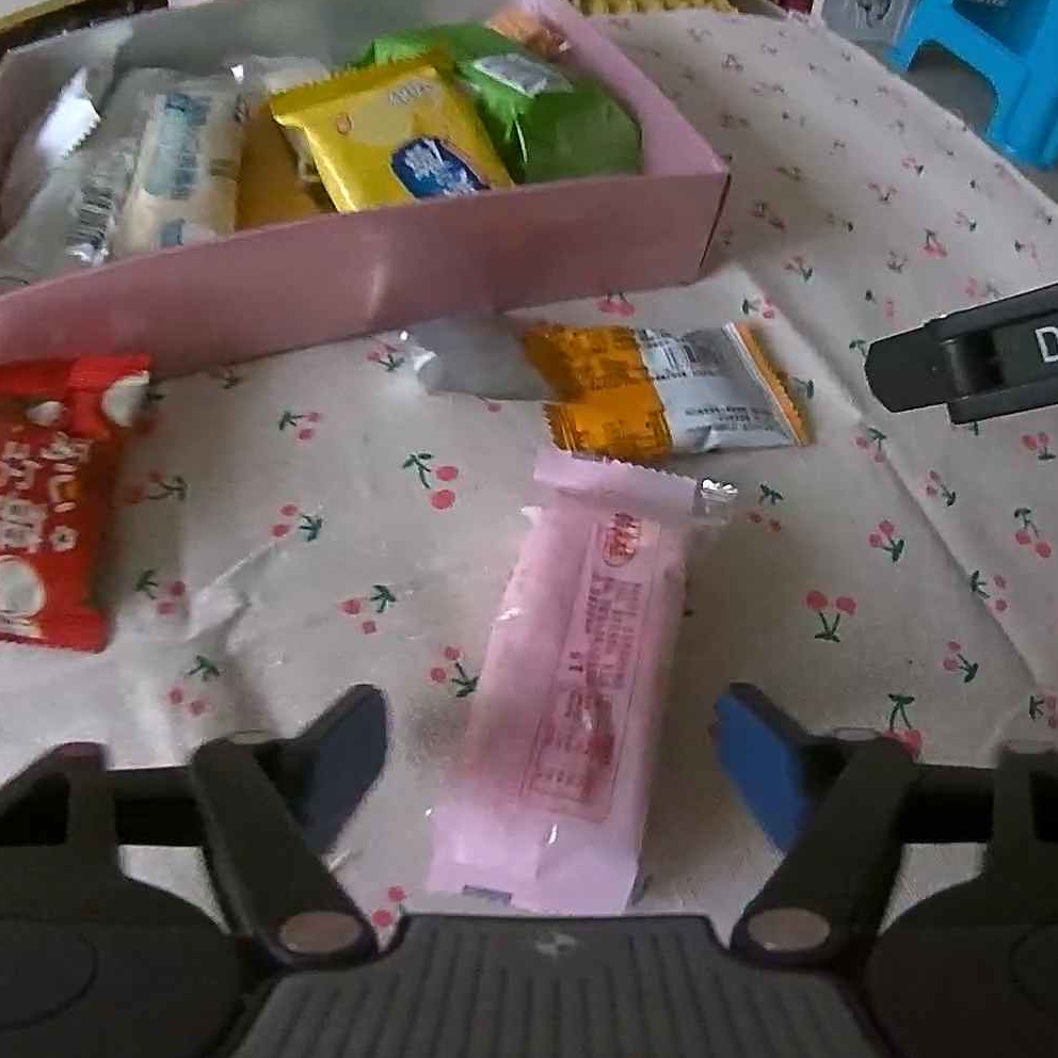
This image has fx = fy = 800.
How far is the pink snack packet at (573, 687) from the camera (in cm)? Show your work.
Real size ≈ 3.4 cm
Edges: (481, 671), (661, 702)
Size in the image = √((661 - 481)² + (702 - 671)²) = 183 px
Distance = focal length · real size / size in the image = 800 · 3.4 / 183 = 14.9 cm
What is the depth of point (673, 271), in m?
0.249
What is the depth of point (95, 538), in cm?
16.6
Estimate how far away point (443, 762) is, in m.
0.162
